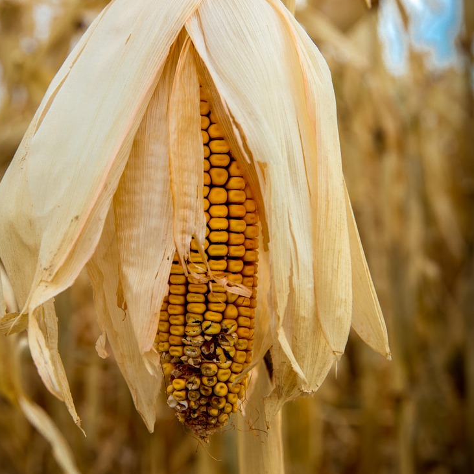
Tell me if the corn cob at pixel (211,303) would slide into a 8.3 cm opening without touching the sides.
Yes.
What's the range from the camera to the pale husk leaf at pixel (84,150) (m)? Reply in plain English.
Seen from the camera, the pale husk leaf at pixel (84,150) lies at a depth of 0.301 m.
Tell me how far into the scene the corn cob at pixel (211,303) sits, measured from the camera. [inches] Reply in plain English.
The depth of the corn cob at pixel (211,303) is 12.3 in.
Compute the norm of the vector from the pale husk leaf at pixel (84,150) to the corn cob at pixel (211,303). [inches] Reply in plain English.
In the real scene, the pale husk leaf at pixel (84,150) and the corn cob at pixel (211,303) are separated by 3.2 in, point to point.
